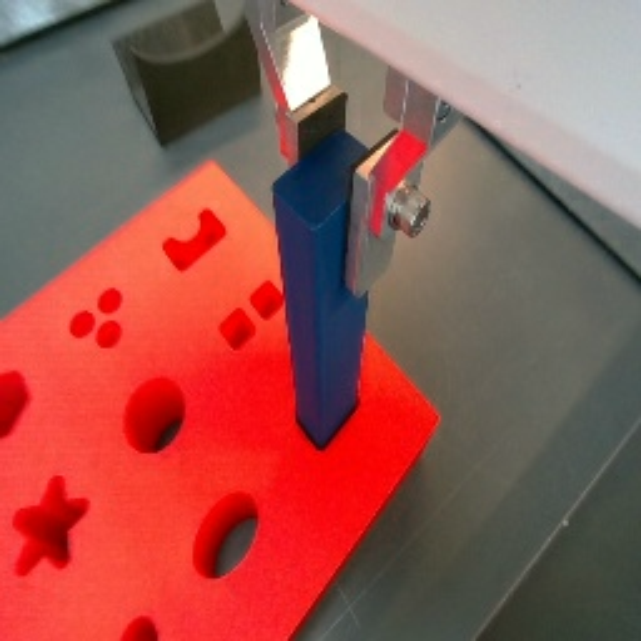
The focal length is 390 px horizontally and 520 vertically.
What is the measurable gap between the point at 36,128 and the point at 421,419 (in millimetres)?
448

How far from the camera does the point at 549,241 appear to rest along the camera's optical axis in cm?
34.3

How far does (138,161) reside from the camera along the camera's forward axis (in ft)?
1.28

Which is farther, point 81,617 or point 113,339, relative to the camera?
point 113,339

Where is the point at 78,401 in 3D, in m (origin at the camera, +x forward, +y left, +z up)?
(0.232, 0.140, -0.035)

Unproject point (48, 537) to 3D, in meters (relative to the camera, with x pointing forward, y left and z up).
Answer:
(0.220, 0.150, -0.091)

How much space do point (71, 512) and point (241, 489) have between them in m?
0.10

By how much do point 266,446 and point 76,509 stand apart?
0.11 meters

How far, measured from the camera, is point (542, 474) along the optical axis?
0.859 feet

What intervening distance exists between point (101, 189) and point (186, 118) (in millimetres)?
98

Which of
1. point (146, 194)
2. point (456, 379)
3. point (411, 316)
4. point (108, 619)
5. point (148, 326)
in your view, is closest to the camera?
point (108, 619)

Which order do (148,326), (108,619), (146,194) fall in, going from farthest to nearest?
(146,194) > (148,326) > (108,619)

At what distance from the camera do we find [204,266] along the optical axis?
272 mm

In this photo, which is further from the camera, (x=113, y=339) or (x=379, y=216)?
(x=113, y=339)

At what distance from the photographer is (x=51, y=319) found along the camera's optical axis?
25.5 centimetres

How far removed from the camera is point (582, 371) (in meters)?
0.29

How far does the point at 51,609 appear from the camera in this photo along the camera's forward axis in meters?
0.19

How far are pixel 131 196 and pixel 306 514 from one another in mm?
288

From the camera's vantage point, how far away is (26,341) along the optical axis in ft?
0.82

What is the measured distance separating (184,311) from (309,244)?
159 millimetres

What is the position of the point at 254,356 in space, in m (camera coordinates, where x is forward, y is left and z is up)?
(0.244, 0.036, -0.016)

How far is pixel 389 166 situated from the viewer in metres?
0.10

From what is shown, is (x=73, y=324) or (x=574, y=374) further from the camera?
(x=574, y=374)
